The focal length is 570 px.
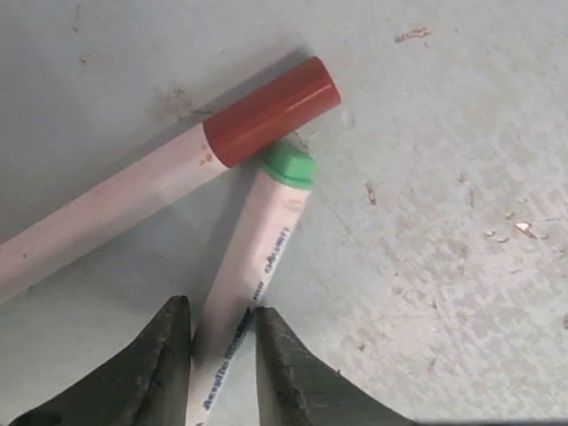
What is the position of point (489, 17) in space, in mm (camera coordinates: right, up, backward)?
(45, 43, -132)

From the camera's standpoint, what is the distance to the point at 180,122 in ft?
0.45

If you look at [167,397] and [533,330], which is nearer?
[167,397]

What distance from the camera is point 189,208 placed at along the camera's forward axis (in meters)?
0.14

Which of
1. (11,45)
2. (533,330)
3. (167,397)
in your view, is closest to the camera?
(167,397)

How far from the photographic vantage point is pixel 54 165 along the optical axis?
0.454ft

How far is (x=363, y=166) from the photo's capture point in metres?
0.14

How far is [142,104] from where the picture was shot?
0.443 ft

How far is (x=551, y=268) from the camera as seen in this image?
0.15 m

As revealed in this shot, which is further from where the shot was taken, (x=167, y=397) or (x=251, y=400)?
(x=251, y=400)

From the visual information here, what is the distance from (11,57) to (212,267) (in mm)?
71

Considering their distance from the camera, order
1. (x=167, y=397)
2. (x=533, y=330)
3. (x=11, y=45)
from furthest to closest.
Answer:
1. (x=533, y=330)
2. (x=11, y=45)
3. (x=167, y=397)

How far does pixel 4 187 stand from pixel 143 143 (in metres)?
0.04

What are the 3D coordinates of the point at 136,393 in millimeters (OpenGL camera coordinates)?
(-23, -28, -83)

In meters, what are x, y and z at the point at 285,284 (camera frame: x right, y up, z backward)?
(0.000, -0.019, -0.148)

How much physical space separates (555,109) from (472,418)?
0.09 meters

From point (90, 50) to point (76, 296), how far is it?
0.06 metres

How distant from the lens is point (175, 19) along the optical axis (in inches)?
5.12

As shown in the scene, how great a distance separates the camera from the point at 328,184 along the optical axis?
5.56 inches

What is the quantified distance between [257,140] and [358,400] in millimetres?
65

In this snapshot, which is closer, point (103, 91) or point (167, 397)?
point (167, 397)

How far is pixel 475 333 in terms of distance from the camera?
0.15 m

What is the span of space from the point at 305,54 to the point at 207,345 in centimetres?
7.5
